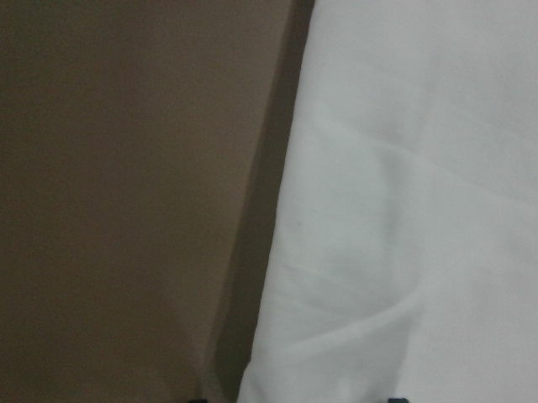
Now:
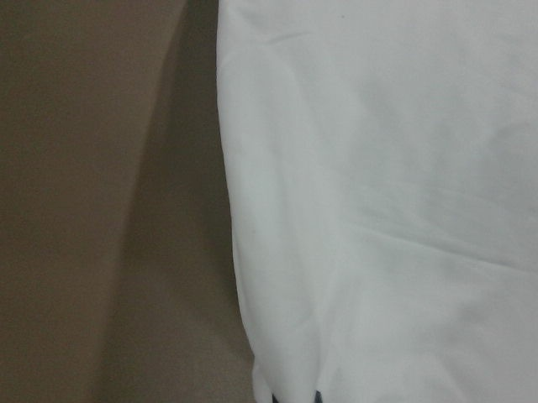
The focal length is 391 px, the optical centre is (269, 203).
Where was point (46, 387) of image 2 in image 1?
out of view
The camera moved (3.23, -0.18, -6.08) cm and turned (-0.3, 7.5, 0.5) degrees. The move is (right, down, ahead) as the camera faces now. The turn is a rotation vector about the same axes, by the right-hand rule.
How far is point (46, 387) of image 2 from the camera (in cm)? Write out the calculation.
In image 1: out of view, so can't triangulate
Estimated depth ≈ 20.2 cm
